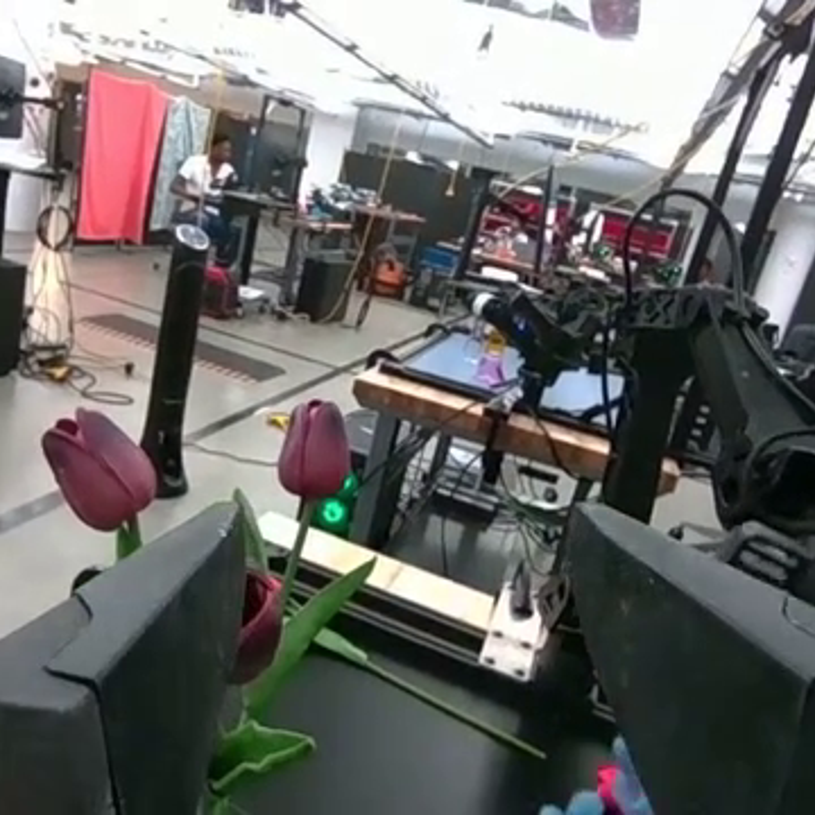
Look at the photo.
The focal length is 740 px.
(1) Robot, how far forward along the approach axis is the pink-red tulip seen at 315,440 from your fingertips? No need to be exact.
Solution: Roughly 8 inches
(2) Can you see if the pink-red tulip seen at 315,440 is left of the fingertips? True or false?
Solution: True
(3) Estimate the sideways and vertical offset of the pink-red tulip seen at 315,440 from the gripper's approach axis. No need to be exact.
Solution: Left: 1 inch, down: 3 inches
